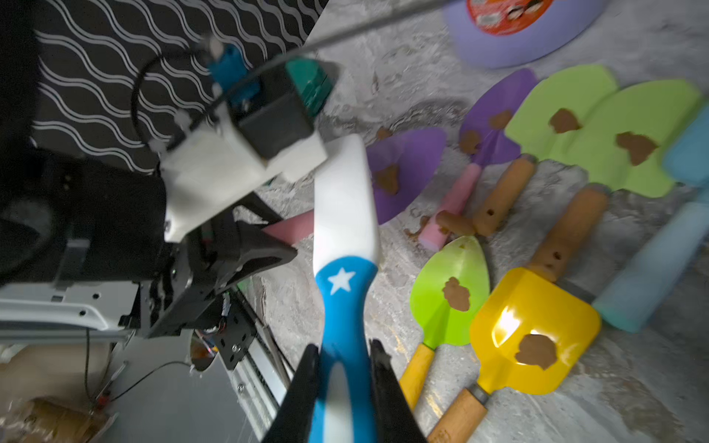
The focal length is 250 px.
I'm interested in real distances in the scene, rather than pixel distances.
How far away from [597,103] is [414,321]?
0.886ft

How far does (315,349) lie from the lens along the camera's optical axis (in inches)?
3.40

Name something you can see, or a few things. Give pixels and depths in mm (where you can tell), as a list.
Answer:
- blue-and-white brush (345,215): 128 mm
- purple hand trowel (406,161)

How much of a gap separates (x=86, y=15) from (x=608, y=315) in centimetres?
75.8

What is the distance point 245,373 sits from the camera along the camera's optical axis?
0.37m

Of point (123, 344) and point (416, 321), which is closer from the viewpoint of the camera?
point (416, 321)

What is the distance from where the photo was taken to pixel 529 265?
8.24 inches

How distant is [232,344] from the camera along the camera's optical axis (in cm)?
39.3

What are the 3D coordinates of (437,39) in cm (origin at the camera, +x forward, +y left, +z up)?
(38.0, -14.4, 25.4)

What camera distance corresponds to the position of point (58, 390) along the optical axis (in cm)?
51.4

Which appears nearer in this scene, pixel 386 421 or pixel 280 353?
pixel 386 421

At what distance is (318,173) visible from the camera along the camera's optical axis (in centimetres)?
15.0

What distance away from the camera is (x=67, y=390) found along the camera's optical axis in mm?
522

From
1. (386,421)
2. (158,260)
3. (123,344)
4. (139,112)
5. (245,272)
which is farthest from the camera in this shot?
(123,344)

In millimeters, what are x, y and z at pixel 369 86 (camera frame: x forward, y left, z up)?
(429, -46, 210)

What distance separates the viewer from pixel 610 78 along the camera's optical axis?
23.8cm

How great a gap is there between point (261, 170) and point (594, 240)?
0.903 feet

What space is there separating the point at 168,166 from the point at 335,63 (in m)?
0.48
